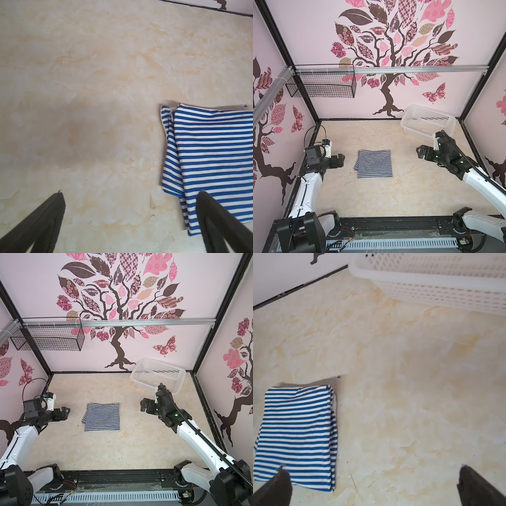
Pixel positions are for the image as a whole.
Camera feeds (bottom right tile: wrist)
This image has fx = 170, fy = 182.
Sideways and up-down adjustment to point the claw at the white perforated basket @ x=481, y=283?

11.9 centimeters to the right, 9.1 centimeters up

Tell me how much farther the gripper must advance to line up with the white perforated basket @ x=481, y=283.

14.9 centimeters

